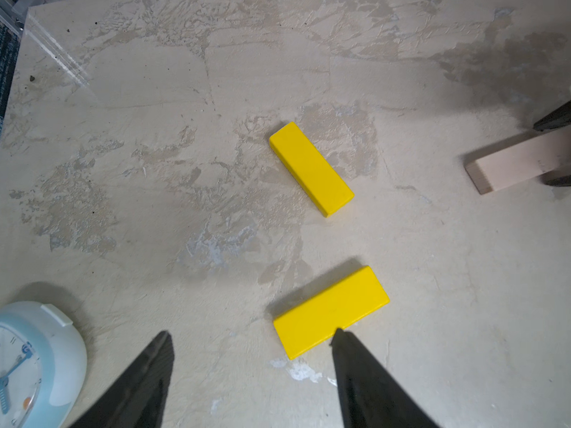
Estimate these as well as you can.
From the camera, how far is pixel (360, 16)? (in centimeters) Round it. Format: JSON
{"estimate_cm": 29}
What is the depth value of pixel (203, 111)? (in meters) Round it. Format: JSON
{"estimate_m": 0.26}
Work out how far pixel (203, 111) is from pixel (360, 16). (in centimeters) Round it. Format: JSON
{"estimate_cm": 21}
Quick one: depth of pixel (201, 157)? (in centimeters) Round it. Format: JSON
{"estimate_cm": 25}
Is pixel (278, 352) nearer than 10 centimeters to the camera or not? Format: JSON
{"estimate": false}
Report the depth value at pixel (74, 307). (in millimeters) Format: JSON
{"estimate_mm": 208}
